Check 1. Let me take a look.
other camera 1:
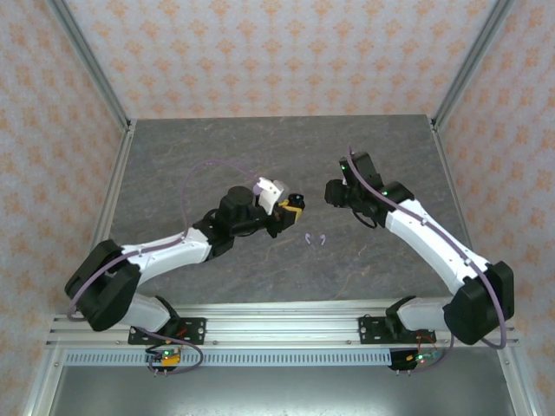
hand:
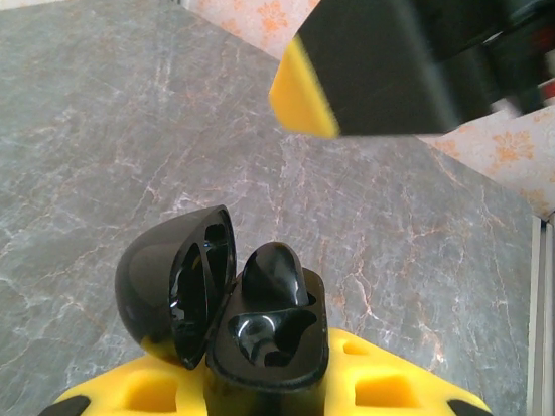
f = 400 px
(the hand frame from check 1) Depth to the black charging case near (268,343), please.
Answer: The image puts the black charging case near (268,343) at a depth of 7.4 cm.
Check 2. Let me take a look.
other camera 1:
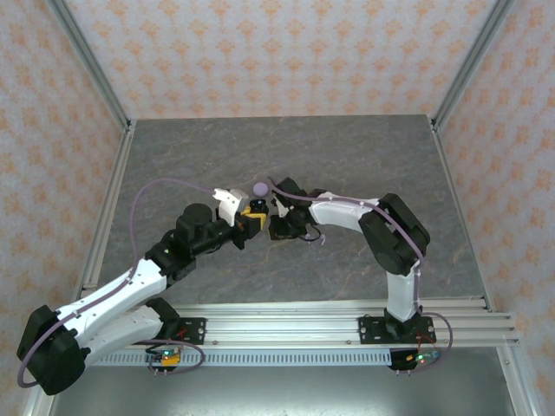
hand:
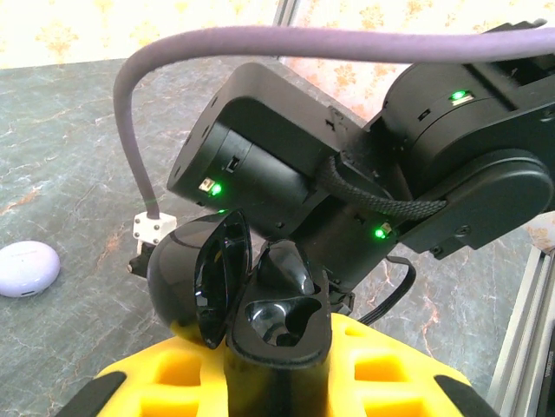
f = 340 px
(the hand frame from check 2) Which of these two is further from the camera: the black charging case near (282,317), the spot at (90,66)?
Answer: Seen from the camera, of the black charging case near (282,317) and the spot at (90,66) the further one is the spot at (90,66).
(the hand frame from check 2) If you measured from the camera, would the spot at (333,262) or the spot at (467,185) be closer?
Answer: Of the two, the spot at (333,262) and the spot at (467,185), the one nearest the camera is the spot at (467,185).
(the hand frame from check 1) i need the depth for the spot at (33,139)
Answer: The spot at (33,139) has a depth from the camera of 35.3 cm.
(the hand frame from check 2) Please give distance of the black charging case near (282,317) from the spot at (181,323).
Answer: As the crow flies, the black charging case near (282,317) to the spot at (181,323) is 2.4 cm.
